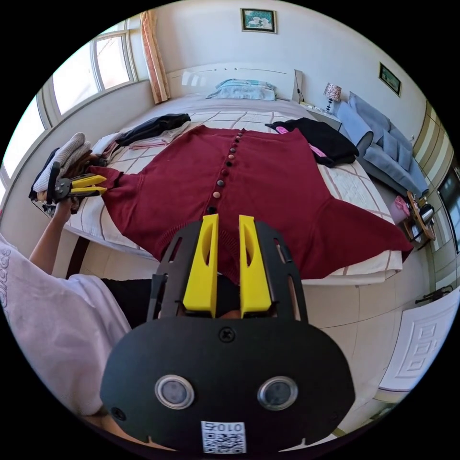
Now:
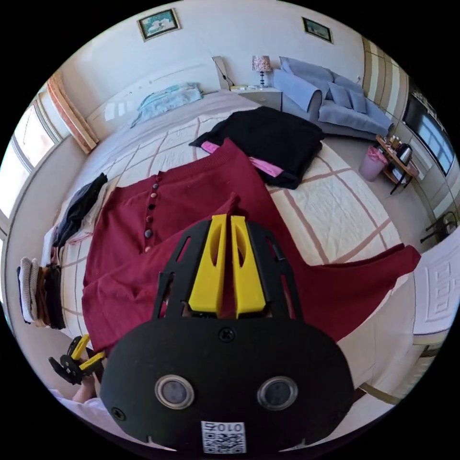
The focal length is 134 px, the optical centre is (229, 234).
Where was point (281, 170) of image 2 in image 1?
[325, 155]
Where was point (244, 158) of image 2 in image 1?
[305, 142]
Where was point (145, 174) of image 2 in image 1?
[229, 127]
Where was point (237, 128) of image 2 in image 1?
[303, 127]
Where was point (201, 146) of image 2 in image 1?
[275, 128]
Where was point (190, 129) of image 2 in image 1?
[266, 116]
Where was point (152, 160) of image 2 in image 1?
[234, 123]
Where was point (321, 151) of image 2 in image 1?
[353, 163]
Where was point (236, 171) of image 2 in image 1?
[298, 146]
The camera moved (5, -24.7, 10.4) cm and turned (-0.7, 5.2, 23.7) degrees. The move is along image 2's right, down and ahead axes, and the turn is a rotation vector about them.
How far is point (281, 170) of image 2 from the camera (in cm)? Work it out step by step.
In image 1: (325, 155)
Lens distortion: too large to triangulate
Depth ≈ 27.0 cm
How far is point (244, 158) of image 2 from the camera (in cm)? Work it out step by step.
In image 1: (305, 142)
Lens distortion: too large to triangulate
Depth ≈ 29.2 cm
